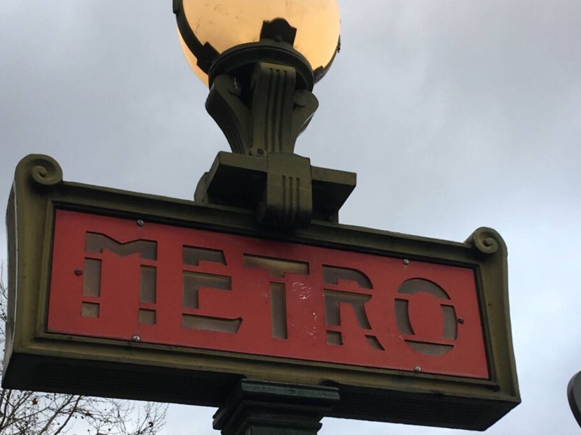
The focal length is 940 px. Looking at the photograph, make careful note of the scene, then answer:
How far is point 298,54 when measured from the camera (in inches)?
141

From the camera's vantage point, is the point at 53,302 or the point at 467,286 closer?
the point at 53,302

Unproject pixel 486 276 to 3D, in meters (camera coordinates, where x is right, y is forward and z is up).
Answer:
(0.73, 3.50, -0.22)

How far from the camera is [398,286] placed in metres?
3.35

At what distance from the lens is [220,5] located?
353 centimetres

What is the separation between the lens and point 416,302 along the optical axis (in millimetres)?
3331

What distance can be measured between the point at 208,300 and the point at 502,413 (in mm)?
1136

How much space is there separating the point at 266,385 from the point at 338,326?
0.39 m

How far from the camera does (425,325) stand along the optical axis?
3300 millimetres

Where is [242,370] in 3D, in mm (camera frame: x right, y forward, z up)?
(-151, 2934, -476)

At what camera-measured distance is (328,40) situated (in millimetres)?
3715

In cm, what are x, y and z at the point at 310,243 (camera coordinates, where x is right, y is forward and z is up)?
(7, 333, -9)

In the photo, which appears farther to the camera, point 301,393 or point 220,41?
point 220,41

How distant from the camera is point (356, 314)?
3.22 meters

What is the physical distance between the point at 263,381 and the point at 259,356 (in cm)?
11

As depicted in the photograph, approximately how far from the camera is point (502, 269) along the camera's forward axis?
353 cm

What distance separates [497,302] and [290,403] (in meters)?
0.97

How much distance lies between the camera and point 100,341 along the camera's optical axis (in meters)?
2.82

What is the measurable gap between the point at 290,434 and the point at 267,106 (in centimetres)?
125

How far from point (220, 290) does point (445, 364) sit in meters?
0.82
